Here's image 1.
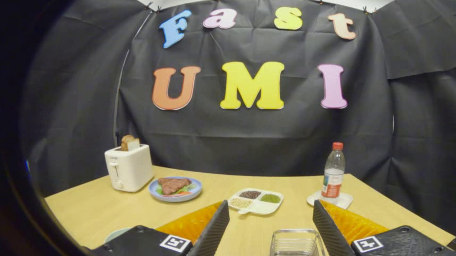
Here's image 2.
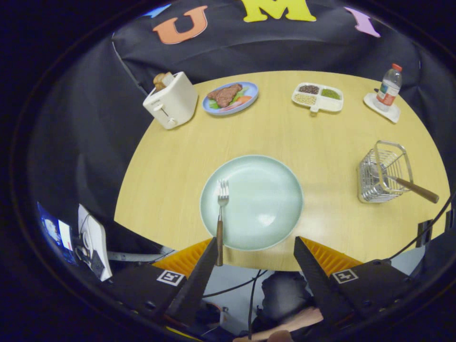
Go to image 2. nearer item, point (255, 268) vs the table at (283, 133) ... Point (255, 268).
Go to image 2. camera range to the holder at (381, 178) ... 14 centimeters.
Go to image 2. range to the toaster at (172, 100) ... 42 centimeters.
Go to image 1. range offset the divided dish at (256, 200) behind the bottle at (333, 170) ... 8 centimeters.
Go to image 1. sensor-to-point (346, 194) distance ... 45 centimeters.
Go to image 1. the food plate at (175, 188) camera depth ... 56 centimeters.
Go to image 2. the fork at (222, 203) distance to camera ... 31 centimeters.
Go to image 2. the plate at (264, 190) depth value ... 30 centimeters.
